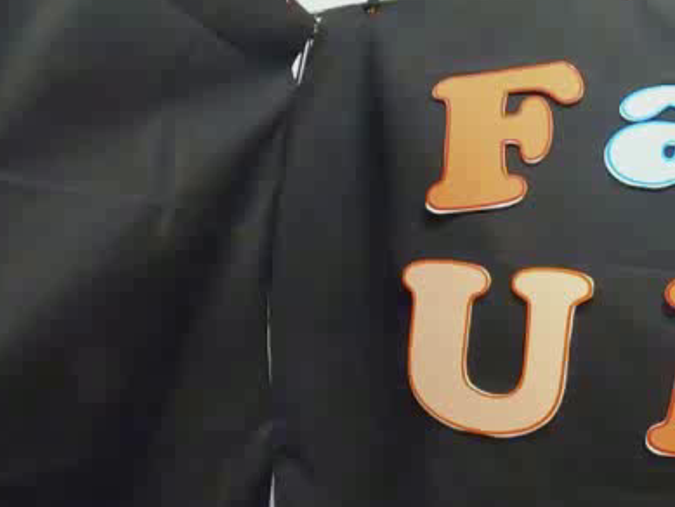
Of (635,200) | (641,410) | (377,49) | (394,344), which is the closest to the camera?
(641,410)

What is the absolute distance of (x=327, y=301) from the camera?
101.6 cm

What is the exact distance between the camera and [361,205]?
1034 mm

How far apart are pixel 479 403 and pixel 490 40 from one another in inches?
30.08

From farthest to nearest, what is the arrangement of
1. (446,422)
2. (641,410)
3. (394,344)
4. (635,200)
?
(394,344), (446,422), (635,200), (641,410)

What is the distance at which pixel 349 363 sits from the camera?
976mm

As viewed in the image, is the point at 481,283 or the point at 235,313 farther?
the point at 235,313

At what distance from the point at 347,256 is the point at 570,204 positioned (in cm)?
40.7

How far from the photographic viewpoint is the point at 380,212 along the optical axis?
1012 mm

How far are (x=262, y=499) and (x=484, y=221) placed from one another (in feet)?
2.321

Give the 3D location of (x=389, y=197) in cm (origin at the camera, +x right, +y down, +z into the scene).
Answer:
(9.0, -11.4, 100.3)

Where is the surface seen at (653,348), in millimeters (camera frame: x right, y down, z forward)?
(453, 150, 696)

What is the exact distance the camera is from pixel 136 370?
0.804 metres

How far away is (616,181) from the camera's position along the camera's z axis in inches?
31.20

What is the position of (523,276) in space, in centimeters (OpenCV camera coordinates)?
(28.8, 4.0, 82.9)

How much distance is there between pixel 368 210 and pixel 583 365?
1.643 ft

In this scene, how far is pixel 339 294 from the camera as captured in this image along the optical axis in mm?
1010

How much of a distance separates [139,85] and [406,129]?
0.497 meters

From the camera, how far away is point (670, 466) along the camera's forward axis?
64.0 centimetres

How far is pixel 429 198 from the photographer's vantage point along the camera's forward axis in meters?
0.953

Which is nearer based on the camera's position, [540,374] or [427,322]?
[540,374]

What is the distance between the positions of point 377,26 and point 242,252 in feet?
1.970

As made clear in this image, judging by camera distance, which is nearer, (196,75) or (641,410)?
(641,410)
